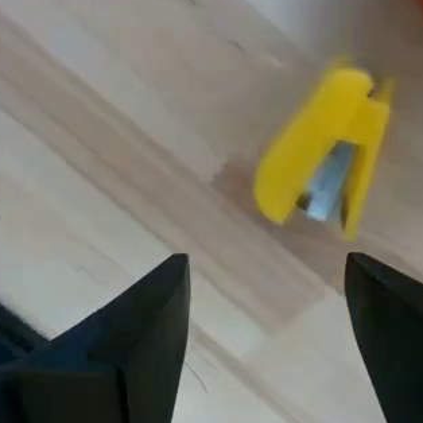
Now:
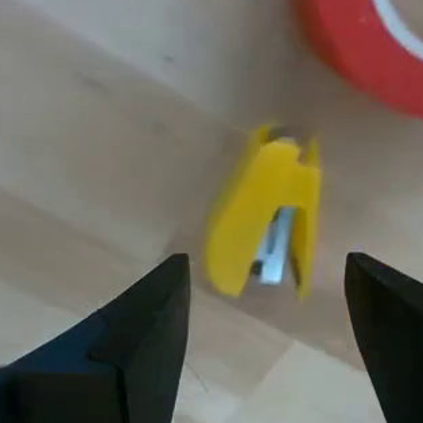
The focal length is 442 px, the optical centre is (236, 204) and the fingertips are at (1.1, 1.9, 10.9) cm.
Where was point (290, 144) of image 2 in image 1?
[362, 75]
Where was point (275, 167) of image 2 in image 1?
[341, 99]
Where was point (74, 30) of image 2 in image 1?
out of view
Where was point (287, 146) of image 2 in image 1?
[359, 76]
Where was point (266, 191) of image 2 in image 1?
[326, 122]
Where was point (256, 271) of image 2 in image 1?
[303, 205]
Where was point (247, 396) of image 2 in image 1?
[275, 335]
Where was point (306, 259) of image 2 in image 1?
[356, 200]
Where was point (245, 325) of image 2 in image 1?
[284, 261]
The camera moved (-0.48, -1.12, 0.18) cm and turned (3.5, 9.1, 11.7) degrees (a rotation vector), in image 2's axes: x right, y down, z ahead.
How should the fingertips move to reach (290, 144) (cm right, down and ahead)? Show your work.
In image 1: (362, 75)
Lens distortion: small
Corrected for the turn = (362, 75) rotated by (-3.5, -9.1, -11.7) degrees = (263, 92)
Parallax in y = 92 - 144 = -52 px
Pixels from centre = 92 - 204 = -112 px
Depth = (focal length × move down - pixels from centre × move ahead) / parallax = (442 × (-1.12) - (-112) × 0.18) / (-52) = (-495.04 - (-20.16)) / (-52) = -474.88 / (-52) = 9.1 cm
Right of the camera = (x - centre x) × depth / focal length = (290 - 236) × 9.1 / 442 = 1.1 cm
Down from the camera = (y - centre y) × depth / focal length = (144 - 204) × 9.1 / 442 = -1.2 cm
From the fingertips = (right, down, depth) - fingertips = (1.1, -1.2, 9.1) - (1.1, 1.9, 10.9) = (0.0, -3.1, -1.8) cm
Between the fingers? no
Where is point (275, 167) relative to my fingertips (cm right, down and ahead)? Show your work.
In image 1: (341, 99)
Lens distortion: small
Corrected for the turn = (341, 99) rotated by (-3.5, -9.1, -11.7) degrees = (249, 118)
Parallax in y = 118 - 167 = -49 px
Pixels from centre = 118 - 204 = -86 px
Depth = (focal length × move down - pixels from centre × move ahead) / parallax = (442 × (-1.12) - (-86) × 0.18) / (-49) = (-495.04 - (-15.48)) / (-49) = -479.56 / (-49) = 9.8 cm
Right of the camera = (x - centre x) × depth / focal length = (275 - 236) × 9.8 / 442 = 0.9 cm
Down from the camera = (y - centre y) × depth / focal length = (167 - 204) × 9.8 / 442 = -0.8 cm
From the fingertips = (right, down, depth) - fingertips = (0.9, -0.8, 9.8) - (1.1, 1.9, 10.9) = (-0.2, -2.7, -1.1) cm
Between the fingers? no
